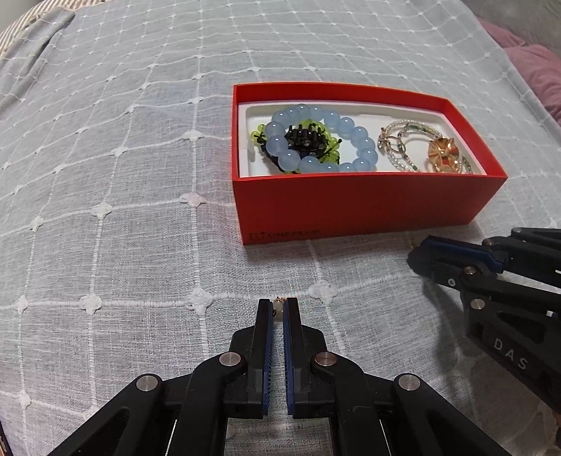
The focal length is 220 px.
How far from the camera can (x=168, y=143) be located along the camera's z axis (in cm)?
21.1

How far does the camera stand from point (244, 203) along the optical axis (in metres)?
0.134

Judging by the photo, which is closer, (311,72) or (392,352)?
(392,352)

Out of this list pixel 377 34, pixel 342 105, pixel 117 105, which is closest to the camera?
pixel 342 105

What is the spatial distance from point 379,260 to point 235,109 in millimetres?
139

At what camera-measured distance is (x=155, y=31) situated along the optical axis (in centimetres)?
42.5

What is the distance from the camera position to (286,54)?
340mm

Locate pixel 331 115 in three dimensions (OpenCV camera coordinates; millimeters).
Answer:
(37, -82, 175)

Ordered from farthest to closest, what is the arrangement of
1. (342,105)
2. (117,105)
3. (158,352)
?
(117,105), (342,105), (158,352)

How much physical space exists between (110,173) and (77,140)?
0.326 ft

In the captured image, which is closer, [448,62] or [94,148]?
[94,148]

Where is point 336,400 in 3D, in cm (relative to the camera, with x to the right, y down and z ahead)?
(1.6, 4.8, 6.0)

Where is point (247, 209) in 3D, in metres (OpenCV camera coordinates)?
(-0.017, -0.010, 0.137)

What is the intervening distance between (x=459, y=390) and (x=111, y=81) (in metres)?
0.537

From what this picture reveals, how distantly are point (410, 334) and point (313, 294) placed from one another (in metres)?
0.066

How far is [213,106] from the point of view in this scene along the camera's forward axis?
0.245 metres

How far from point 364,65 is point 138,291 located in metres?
0.419

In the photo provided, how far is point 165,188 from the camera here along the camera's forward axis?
0.184 m

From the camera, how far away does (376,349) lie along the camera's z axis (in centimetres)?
13.0

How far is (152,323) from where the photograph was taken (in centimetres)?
13.1

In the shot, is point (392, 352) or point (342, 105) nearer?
point (392, 352)

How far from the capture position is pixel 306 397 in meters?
0.064

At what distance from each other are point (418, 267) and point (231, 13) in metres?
0.680
